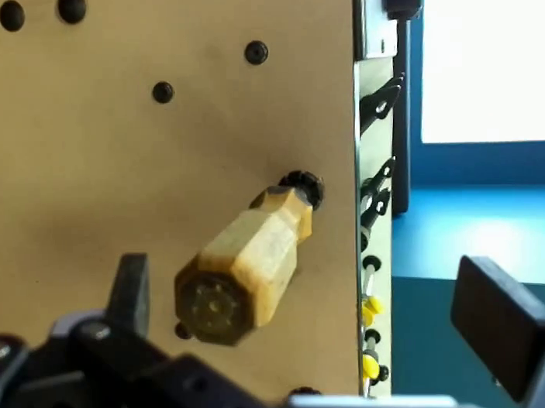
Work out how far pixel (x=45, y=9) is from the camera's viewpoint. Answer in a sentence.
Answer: It's roughly 14.8 in from the lens.
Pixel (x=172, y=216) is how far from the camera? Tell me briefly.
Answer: About 15.4 in from the camera.
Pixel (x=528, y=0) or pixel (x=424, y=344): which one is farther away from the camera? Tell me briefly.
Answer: Pixel (x=528, y=0).
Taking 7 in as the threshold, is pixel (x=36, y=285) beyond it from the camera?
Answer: Yep.
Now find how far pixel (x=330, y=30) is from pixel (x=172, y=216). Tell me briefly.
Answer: Estimated: 6.2 in.
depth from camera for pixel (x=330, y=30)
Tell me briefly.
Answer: Around 13.4 in.
